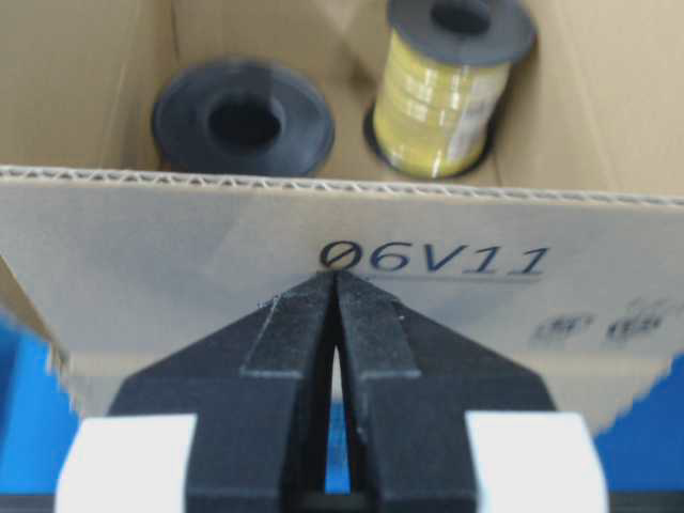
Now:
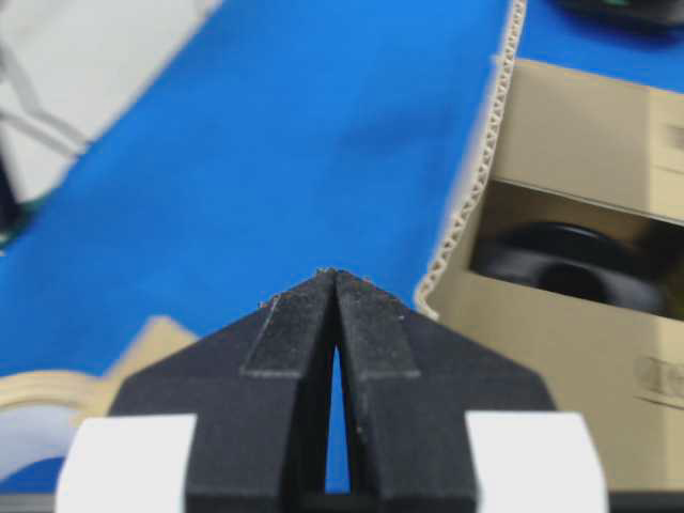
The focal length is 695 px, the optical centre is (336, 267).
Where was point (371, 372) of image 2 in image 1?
on the gripper
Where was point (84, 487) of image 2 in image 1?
on the gripper
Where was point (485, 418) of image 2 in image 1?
on the gripper
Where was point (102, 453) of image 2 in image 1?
on the gripper
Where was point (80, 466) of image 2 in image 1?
on the gripper
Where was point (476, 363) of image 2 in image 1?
on the gripper
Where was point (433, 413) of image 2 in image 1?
on the gripper
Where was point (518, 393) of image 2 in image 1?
on the gripper
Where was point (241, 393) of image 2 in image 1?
on the gripper
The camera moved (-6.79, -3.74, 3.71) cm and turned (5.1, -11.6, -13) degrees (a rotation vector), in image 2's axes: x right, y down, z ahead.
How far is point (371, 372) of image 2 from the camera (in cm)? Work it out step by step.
In image 1: it moves with the camera, so can't triangulate
Estimated depth ≈ 9.7 cm
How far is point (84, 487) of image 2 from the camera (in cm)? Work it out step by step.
In image 1: it moves with the camera, so can't triangulate
Estimated depth ≈ 7.7 cm
